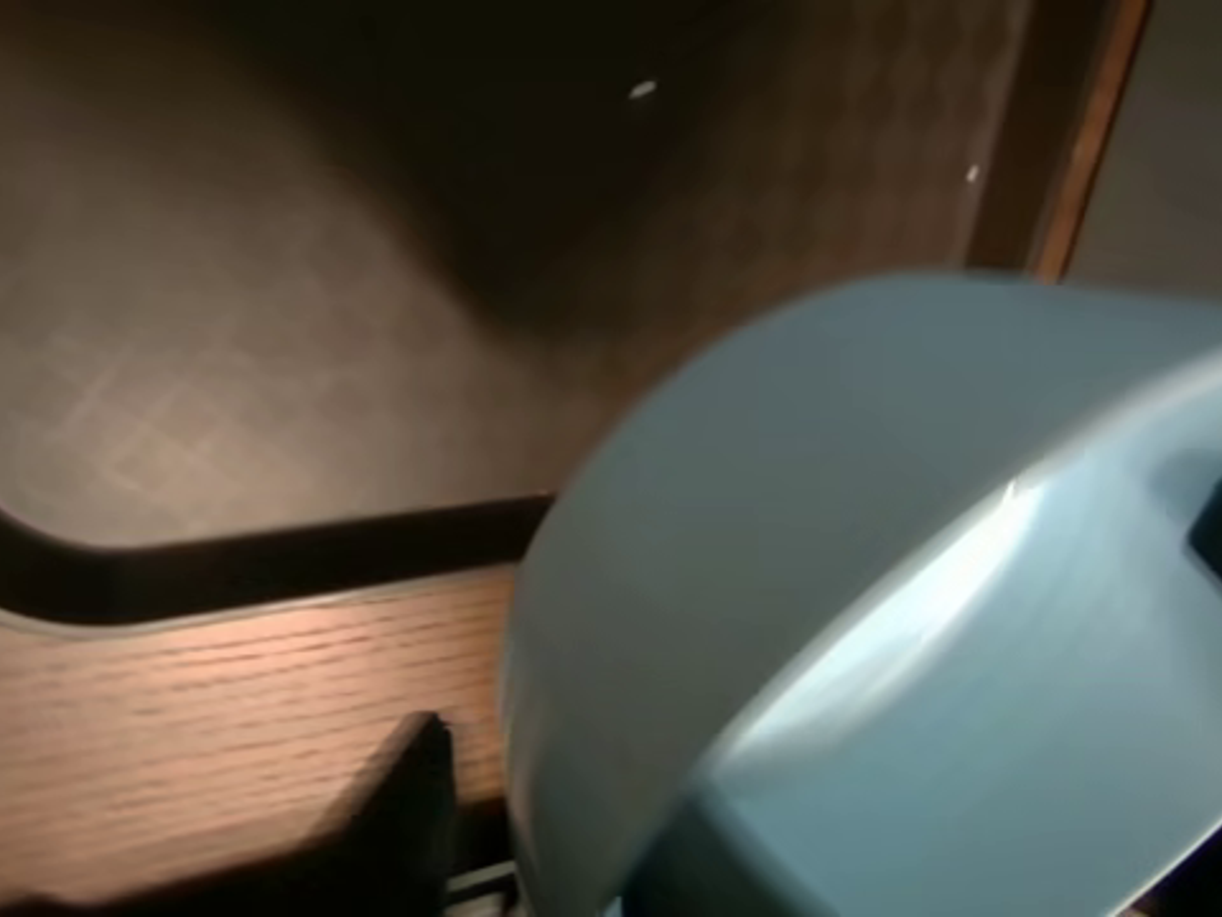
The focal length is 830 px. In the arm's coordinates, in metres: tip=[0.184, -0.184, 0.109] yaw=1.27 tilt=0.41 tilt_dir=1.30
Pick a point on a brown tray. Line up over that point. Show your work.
Brown tray: at (319, 243)
Where the gripper would land: (512, 752)
Offset right in the picture ≈ 0.004 m
Offset up in the picture ≈ 0.038 m
Picture right, in the arm's axes = (cos(yaw), sin(yaw)) = (cos(1.27), sin(1.27)) = (0.296, 0.955)
Picture up, in the arm's axes = (-sin(yaw), cos(yaw)) = (-0.955, 0.296)
Move = offset right · picture right + offset up · picture up = 0.004 · (0.296, 0.955) + 0.038 · (-0.955, 0.296) = (-0.035, 0.015) m
New position = tip + move = (0.184, -0.184) + (-0.035, 0.015) = (0.149, -0.169) m
Distance to move = √((-0.035)² + 0.015²) = 0.038 m
Lined up before moving (within 0.02 m)? 0.038 ≥ 0.02, so no
